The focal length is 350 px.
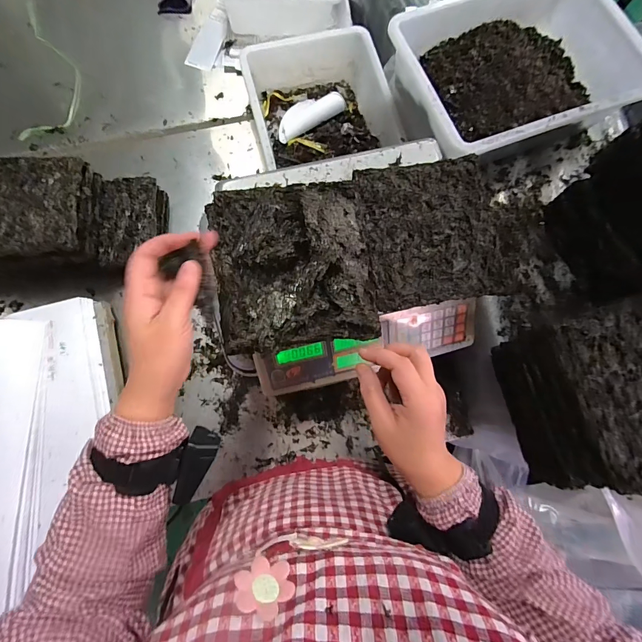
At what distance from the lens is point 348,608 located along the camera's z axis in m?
0.225

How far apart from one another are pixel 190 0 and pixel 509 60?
2.593ft

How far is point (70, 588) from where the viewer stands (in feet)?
0.902

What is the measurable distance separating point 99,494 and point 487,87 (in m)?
0.736

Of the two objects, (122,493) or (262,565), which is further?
(122,493)

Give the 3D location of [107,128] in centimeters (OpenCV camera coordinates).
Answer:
(-49.3, -44.3, 76.5)

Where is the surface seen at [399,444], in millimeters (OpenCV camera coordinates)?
(73, 116, 341)

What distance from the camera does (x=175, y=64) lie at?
809 millimetres

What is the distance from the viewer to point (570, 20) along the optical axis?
631mm

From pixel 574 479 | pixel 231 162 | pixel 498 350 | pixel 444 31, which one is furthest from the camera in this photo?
pixel 231 162

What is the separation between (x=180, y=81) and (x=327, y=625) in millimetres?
1012

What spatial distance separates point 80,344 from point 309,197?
521mm

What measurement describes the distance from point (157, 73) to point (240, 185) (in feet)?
1.931

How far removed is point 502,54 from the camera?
1.868 ft

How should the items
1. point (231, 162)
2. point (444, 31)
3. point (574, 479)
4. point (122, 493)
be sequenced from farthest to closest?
point (231, 162) → point (444, 31) → point (574, 479) → point (122, 493)

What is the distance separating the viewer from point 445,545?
351 millimetres

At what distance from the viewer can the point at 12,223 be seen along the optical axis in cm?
56.6

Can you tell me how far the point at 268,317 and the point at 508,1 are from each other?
2.290 ft

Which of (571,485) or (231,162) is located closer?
(571,485)

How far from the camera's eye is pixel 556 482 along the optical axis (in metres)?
0.513

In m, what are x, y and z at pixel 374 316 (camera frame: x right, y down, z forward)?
(0.062, -0.006, 0.414)

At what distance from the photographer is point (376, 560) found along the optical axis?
25.8 cm
